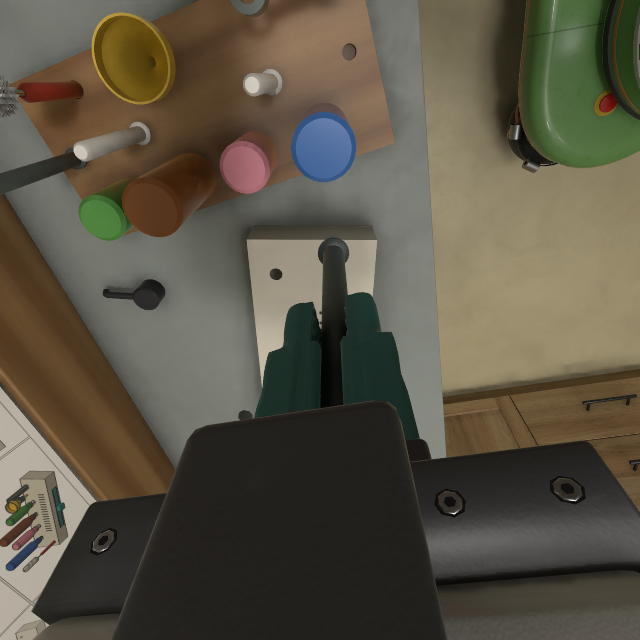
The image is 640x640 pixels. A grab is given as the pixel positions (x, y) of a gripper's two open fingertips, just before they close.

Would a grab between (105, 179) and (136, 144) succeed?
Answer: No

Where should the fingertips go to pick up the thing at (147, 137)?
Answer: [[84, 121], [123, 167]]

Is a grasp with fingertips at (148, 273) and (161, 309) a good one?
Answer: Yes

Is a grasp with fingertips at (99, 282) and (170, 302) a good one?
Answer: Yes

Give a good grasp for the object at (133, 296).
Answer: [[139, 263], [147, 316]]

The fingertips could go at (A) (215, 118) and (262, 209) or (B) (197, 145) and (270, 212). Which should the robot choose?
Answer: A

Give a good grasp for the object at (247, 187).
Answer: [[223, 126], [278, 191]]

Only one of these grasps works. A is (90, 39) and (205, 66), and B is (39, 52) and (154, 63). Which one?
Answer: A

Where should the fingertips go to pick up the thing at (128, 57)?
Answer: [[138, 106], [159, 12]]

